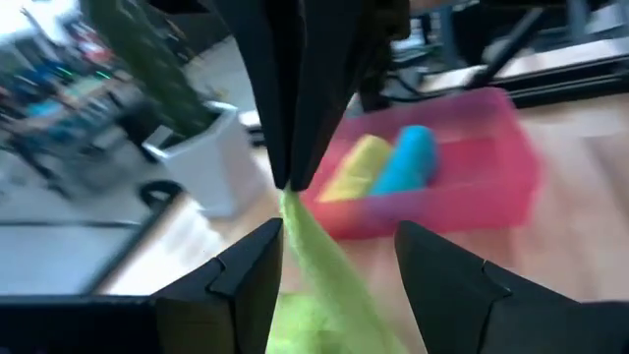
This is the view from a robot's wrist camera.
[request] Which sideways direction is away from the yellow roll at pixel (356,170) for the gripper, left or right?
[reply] left
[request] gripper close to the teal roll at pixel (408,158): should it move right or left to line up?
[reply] right
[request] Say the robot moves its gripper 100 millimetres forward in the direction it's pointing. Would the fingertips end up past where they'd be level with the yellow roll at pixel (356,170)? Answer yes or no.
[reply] No.
